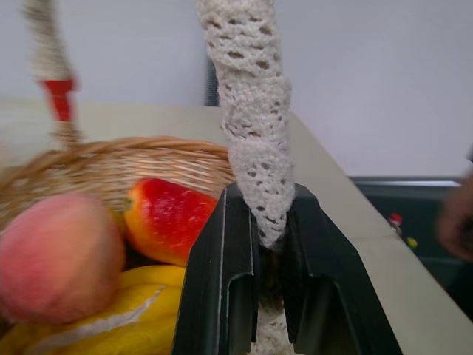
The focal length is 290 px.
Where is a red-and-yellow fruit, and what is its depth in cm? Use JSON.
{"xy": [166, 218], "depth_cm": 19.2}
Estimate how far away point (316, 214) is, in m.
0.068
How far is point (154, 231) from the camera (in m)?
0.189
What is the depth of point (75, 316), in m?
0.145
